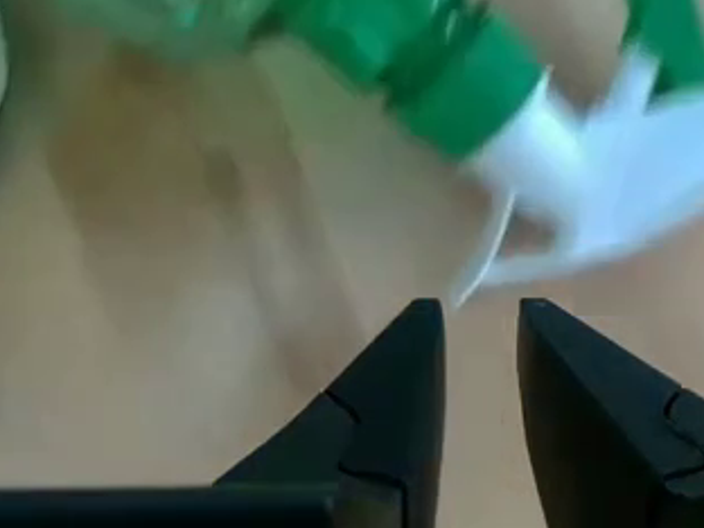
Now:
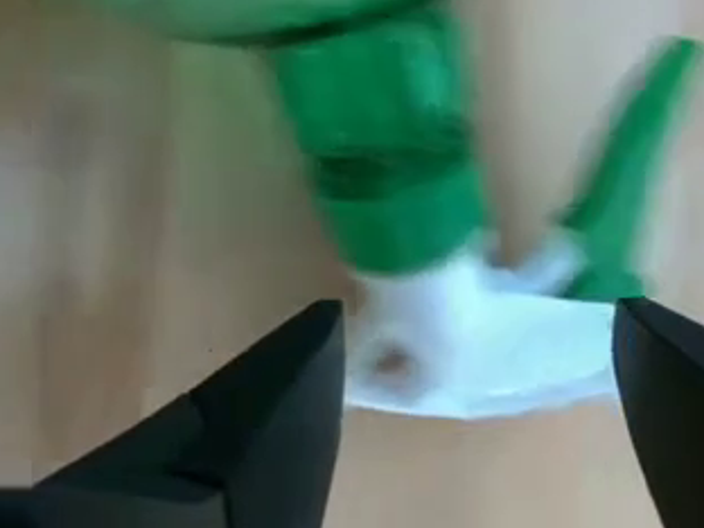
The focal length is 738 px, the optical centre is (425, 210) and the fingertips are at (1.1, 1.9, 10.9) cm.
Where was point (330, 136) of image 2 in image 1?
[371, 64]
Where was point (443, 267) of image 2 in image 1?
[520, 123]
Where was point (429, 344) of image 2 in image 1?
[549, 198]
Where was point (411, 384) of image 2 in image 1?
[559, 246]
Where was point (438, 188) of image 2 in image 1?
[471, 52]
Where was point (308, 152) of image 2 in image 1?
[370, 89]
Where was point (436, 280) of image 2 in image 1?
[521, 137]
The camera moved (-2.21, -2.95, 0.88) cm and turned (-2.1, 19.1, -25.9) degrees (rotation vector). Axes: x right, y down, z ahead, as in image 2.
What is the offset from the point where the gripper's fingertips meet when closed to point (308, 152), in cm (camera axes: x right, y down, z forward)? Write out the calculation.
In image 1: (370, 89)
Lens distortion: small
Without the rotation = (370, 89) rotated by (2.1, -19.1, 25.9) degrees = (186, -19)
Disparity in y = -19 − 152 = -171 px
Pixels from centre = -19 − 210 = -229 px
Depth = (focal length × move down − pixels from centre × move ahead) ÷ disparity = (738 × (-2.95) − (-229) × 0.88) ÷ (-171) = (-2177.1 − (-201.52)) ÷ (-171) = -1975.58 ÷ (-171) = 11.6 cm
Right of the camera = (x − centre x) × depth ÷ focal length = (308 − 425) × 11.6 ÷ 738 = -1.8 cm
Down from the camera = (y − centre y) × depth ÷ focal length = (152 − 210) × 11.6 ÷ 738 = -0.9 cm
From the fingertips = (right, down, depth) − fingertips = (-1.8, -0.9, 11.6) − (1.1, 1.9, 10.9) = (-2.9, -2.8, 0.7) cm
Between the fingers? no
